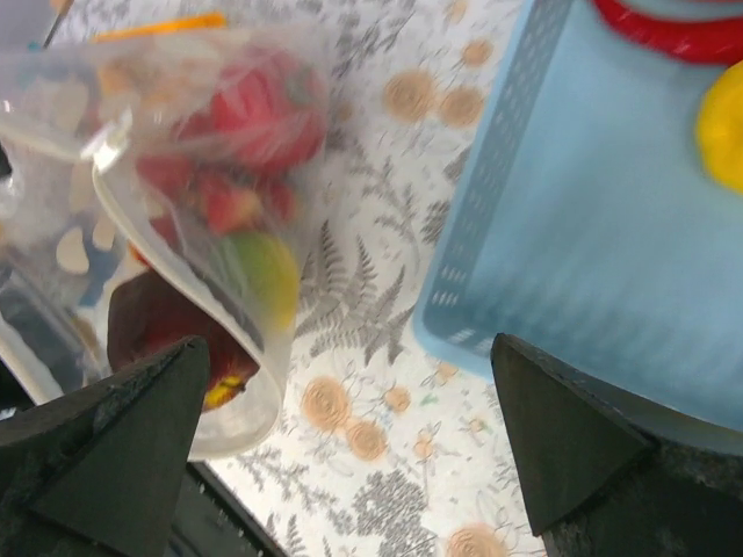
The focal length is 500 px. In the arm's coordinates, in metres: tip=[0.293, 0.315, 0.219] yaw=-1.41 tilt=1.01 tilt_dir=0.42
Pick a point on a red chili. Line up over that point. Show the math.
Red chili: at (718, 41)
Going straight down, the gripper lands at: (445, 336)
Offset right in the picture ≈ 0.145 m
Offset up in the picture ≈ 0.163 m
Picture right, in the arm's axes = (cos(yaw), sin(yaw)) = (cos(-1.41), sin(-1.41)) = (0.160, -0.987)
Picture up, in the arm's axes = (-sin(yaw), cos(yaw)) = (0.987, 0.160)
Move = offset right · picture right + offset up · picture up = 0.145 · (0.160, -0.987) + 0.163 · (0.987, 0.160) = (0.184, -0.117) m
Goal = tip + move = (0.293, 0.315) + (0.184, -0.117) = (0.477, 0.198) m
Length of the move = √(0.184² + (-0.117)²) = 0.218 m
Lined up before the move (within 0.02 m)? 0.218 ≥ 0.02, so no
